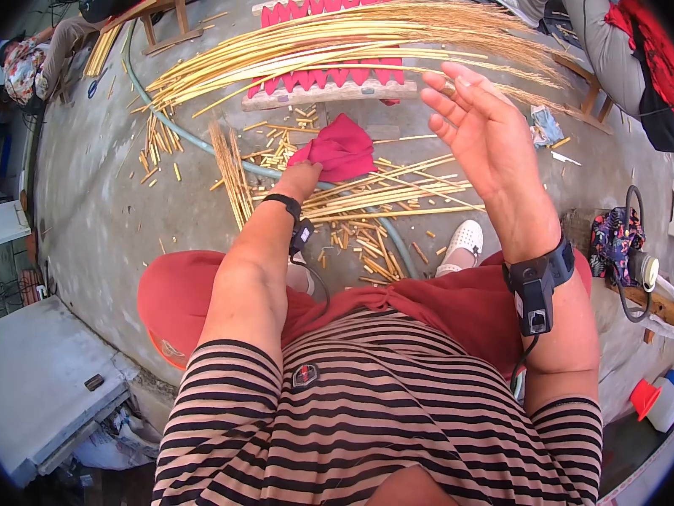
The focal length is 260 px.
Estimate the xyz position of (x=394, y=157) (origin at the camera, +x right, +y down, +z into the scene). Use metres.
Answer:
(0.147, -0.244, 0.622)

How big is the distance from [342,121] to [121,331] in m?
1.38

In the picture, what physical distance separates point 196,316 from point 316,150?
480 mm

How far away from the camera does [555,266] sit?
16.2 cm

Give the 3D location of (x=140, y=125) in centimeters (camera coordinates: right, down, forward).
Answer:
(-74.6, -48.5, 68.5)

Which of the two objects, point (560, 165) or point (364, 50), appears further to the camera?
point (560, 165)

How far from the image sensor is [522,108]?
0.53m

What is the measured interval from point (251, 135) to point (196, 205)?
27.9cm

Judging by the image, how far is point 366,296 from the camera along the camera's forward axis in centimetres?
37.6

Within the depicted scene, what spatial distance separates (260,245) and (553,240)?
31.3 cm

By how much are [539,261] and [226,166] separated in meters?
0.72

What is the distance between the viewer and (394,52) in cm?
31.0

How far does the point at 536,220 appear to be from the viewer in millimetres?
160

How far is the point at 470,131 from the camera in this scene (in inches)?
7.85

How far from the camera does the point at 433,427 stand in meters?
0.16

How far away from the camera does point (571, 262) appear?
0.16 metres

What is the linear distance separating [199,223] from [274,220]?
509 millimetres

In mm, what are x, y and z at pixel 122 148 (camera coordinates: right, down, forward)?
(-878, -426, 721)

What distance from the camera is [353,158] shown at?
24.31 inches
